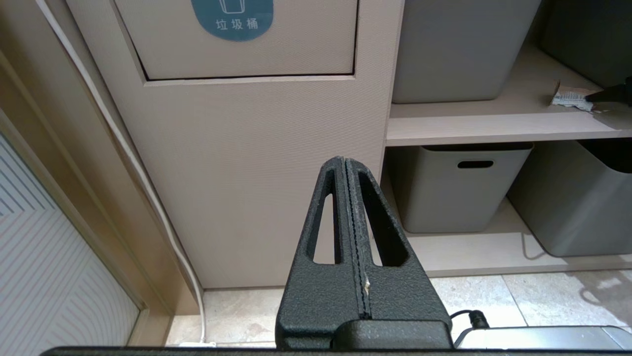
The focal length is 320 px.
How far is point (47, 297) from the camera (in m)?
0.462
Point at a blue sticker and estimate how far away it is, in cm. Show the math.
Location: (235, 20)
Endpoints: (198, 20), (272, 20)
Size in pixels = 272 - 198 = 74 px
True size ~ 9.5 cm
Distance = focal length * true size / size in pixels = 320 * 9.5 / 74 = 41.1 cm
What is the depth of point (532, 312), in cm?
77.9
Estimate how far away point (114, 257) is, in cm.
59.8
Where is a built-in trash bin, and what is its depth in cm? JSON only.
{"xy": [569, 196], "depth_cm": 76.8}
